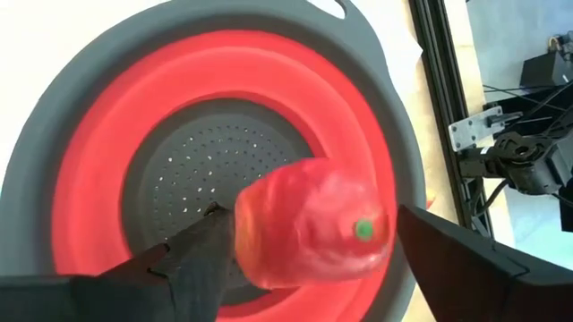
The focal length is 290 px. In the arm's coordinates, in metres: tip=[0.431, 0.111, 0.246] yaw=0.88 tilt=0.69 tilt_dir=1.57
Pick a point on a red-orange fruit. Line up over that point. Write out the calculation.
Red-orange fruit: at (309, 224)
Where the gripper would land: (315, 214)
Error right in the picture: about -0.004 m
Error up in the picture: about -0.003 m
Picture right, in the arm's axes = (cos(yaw), sin(yaw)) = (cos(0.88), sin(0.88)) = (0.637, 0.771)
Picture up, in the arm's axes = (-sin(yaw), cos(yaw)) = (-0.771, 0.637)
Move = error right * picture right + error up * picture up = -0.004 * (0.637, 0.771) + (-0.003) * (-0.771, 0.637) = (0.000, -0.005) m
Target = tip + move = (0.431, 0.111) + (0.000, -0.005) = (0.431, 0.106) m
Distance to move = sqrt(0.000^2 + (-0.005)^2) = 0.005 m
Lined up before the move (within 0.02 m)? 0.005 < 0.02, so yes
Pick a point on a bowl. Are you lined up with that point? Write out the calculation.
Bowl: at (107, 143)
Where the gripper would land: (315, 214)
Error right in the picture: about -0.068 m
Error up in the picture: about 0.029 m
Picture right, in the arm's axes = (cos(yaw), sin(yaw)) = (cos(0.88), sin(0.88)) = (0.637, 0.771)
Picture up, in the arm's axes = (-sin(yaw), cos(yaw)) = (-0.771, 0.637)
Move = error right * picture right + error up * picture up = -0.068 * (0.637, 0.771) + 0.029 * (-0.771, 0.637) = (-0.066, -0.034) m
Target = tip + move = (0.431, 0.111) + (-0.066, -0.034) = (0.365, 0.077) m
Distance to move = sqrt((-0.066)^2 + (-0.034)^2) = 0.074 m
Lined up (within 0.02 m)? 0.074 >= 0.02, so no
